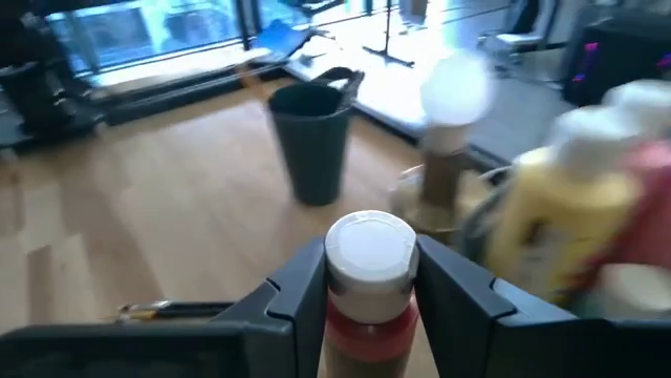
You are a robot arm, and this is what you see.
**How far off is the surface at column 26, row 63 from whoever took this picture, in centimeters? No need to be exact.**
~41 cm.

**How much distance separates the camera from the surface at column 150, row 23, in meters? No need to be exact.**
~3.08 m.

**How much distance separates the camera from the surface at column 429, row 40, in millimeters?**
~3528 mm.

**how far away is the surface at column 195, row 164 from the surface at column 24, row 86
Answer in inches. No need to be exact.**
~9 in.

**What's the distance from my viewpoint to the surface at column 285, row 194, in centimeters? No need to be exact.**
~37 cm.

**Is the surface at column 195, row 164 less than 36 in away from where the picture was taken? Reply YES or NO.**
YES.

